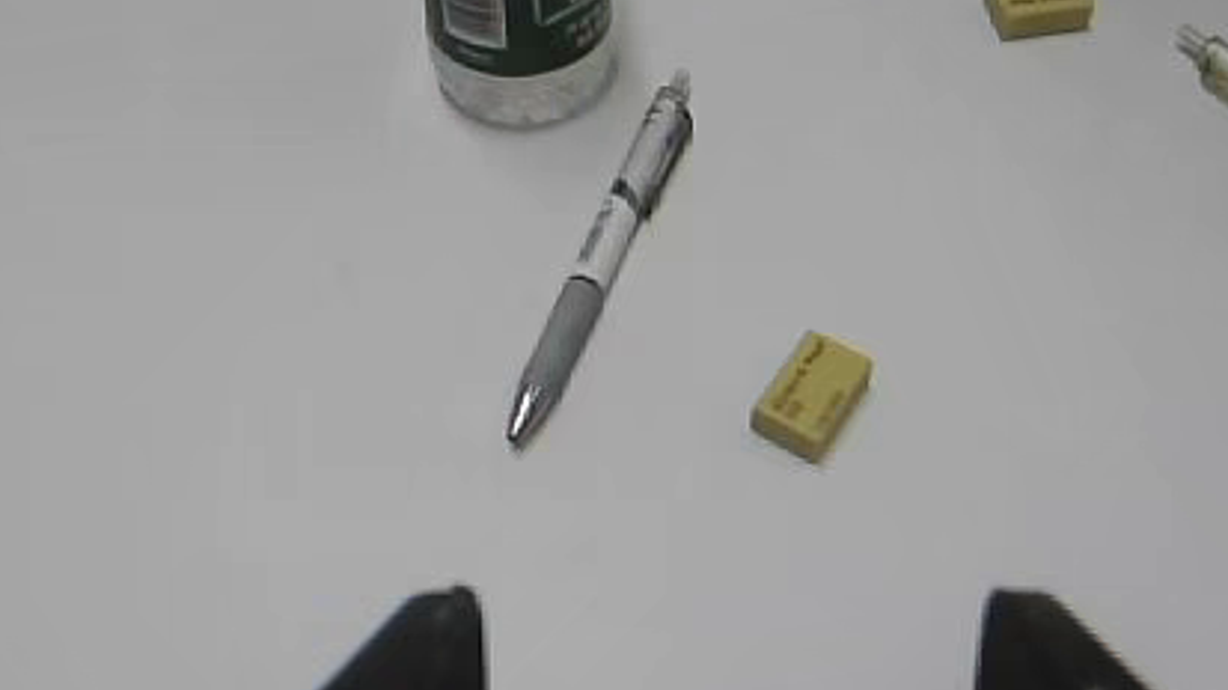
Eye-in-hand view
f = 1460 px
Measured point to point, the pen at (596, 263) and the eraser at (813, 397) are 7.8 centimeters apart.
The physical length of the eraser comes to roughly 3.5 centimeters.
The real width of the eraser is roughly 2.4 centimeters.
